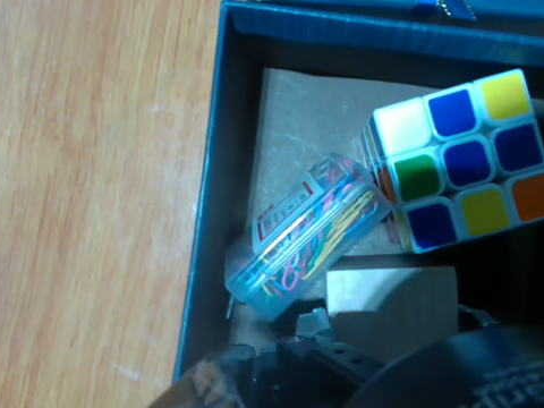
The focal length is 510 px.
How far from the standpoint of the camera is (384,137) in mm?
185

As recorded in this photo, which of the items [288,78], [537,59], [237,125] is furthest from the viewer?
[288,78]

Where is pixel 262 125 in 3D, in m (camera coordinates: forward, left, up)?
(0.244, 0.005, 0.037)

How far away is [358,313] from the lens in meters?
0.174

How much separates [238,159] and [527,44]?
12.2 centimetres

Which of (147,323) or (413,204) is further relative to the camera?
(147,323)

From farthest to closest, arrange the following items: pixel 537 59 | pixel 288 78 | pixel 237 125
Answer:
pixel 288 78
pixel 237 125
pixel 537 59

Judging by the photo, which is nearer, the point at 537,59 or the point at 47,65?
the point at 537,59

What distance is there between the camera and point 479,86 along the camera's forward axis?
0.181m

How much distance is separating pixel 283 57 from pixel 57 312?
0.162m

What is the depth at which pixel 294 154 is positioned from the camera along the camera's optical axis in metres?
0.243

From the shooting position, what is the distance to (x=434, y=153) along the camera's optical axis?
0.182 m

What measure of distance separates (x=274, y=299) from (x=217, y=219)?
38 mm

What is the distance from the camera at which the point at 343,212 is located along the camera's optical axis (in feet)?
0.636

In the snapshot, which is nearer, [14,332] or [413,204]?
[413,204]

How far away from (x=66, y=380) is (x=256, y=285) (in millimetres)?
124

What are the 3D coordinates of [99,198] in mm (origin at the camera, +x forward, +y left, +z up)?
(254, 83, 2)

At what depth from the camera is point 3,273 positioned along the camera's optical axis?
257mm

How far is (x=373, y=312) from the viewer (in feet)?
0.568

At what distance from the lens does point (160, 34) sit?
0.826ft

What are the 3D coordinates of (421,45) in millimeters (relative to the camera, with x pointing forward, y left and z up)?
(178, -52, 55)
